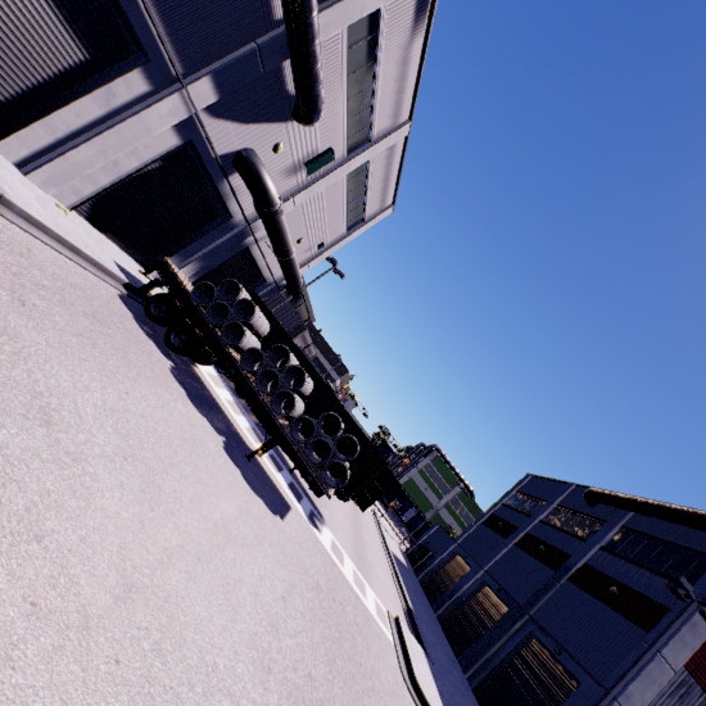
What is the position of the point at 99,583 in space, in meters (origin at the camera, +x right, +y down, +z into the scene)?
(-2.67, 2.42, 4.54)

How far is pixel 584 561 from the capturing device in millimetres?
24441

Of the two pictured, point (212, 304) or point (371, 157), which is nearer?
point (212, 304)

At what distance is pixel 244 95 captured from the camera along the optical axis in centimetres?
1346

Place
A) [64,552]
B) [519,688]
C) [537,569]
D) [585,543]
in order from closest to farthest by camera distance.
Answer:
1. [64,552]
2. [519,688]
3. [585,543]
4. [537,569]

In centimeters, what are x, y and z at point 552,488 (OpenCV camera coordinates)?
(1739, 1171, 3548)

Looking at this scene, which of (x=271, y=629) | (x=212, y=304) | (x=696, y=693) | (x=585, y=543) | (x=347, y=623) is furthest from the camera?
(x=585, y=543)

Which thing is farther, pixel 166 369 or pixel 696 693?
pixel 696 693

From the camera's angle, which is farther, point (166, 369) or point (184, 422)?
point (166, 369)

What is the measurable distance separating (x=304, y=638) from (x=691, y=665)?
1813cm

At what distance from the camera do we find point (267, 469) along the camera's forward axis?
1511 cm

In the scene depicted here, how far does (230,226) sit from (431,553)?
3724 centimetres

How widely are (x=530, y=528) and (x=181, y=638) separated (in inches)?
1308

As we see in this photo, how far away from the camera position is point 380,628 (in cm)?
1436

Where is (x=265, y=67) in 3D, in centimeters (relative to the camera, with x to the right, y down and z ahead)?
(-276, -903, 1277)

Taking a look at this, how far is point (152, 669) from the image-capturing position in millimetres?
4409

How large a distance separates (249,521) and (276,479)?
5522 millimetres

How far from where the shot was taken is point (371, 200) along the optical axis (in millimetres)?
26289

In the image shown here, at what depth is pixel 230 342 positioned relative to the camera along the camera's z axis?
48.8 ft

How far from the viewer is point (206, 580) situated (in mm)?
6445

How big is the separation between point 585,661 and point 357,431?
48.0 ft

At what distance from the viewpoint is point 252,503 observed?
10896 mm

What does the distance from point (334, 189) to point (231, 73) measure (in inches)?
403
